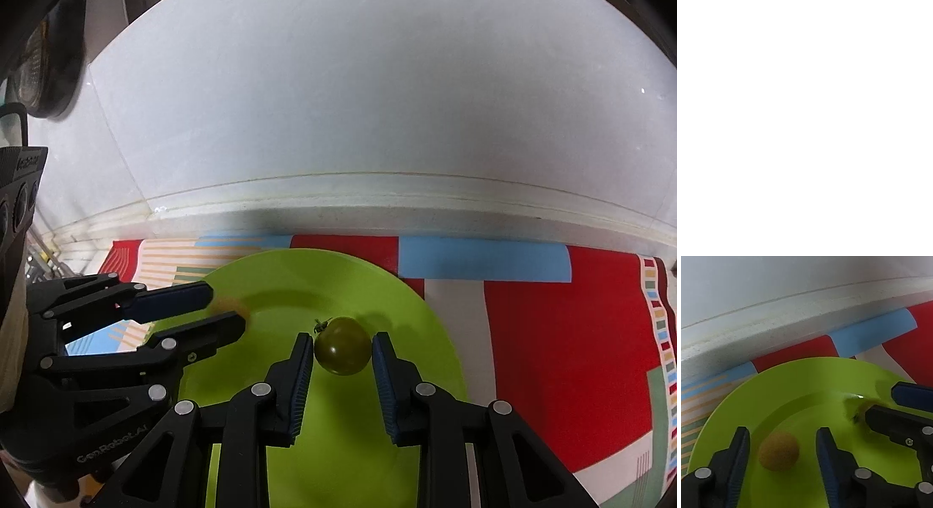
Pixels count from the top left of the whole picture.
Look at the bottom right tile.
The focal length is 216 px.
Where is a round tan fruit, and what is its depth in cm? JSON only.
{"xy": [779, 451], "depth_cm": 13.5}
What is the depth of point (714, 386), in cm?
18.0
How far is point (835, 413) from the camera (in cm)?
17.5
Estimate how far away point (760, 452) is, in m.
0.14
